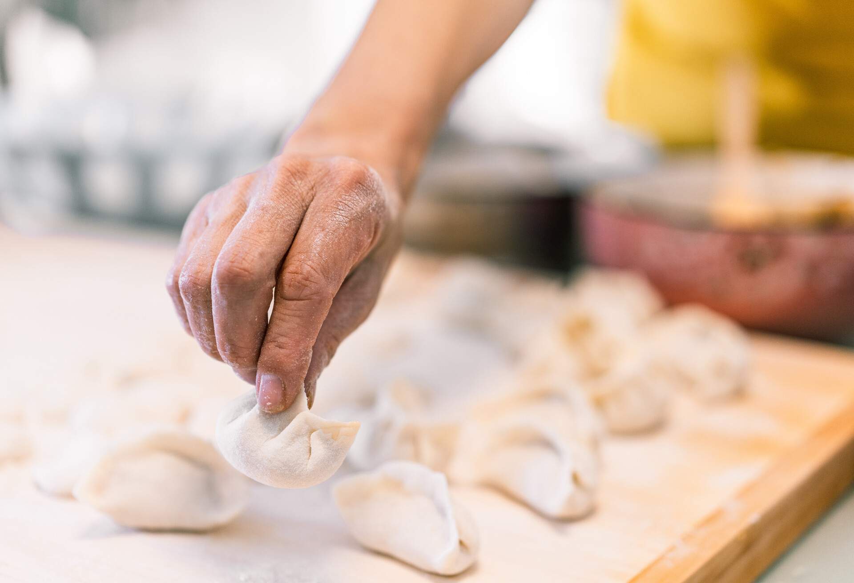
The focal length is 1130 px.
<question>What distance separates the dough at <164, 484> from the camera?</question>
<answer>39.8 cm</answer>
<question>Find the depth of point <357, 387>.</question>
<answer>49.6 cm</answer>
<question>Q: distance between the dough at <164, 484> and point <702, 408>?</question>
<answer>26.0 cm</answer>
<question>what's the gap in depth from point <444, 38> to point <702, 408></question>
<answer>9.8 cm</answer>
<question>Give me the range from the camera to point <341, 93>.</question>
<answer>43.7 cm</answer>
